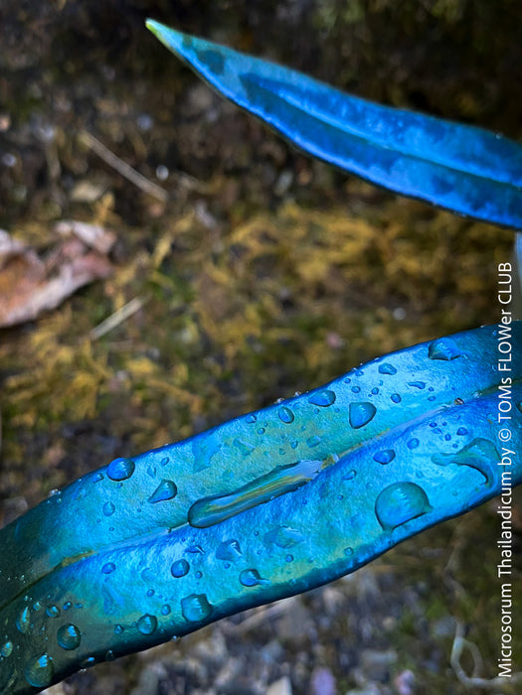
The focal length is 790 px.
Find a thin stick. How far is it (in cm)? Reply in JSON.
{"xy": [122, 167], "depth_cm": 23.3}
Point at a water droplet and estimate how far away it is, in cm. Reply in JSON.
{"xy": [401, 504], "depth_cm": 12.3}
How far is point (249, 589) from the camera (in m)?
0.122
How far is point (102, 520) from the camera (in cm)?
13.0
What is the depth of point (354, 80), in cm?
22.9
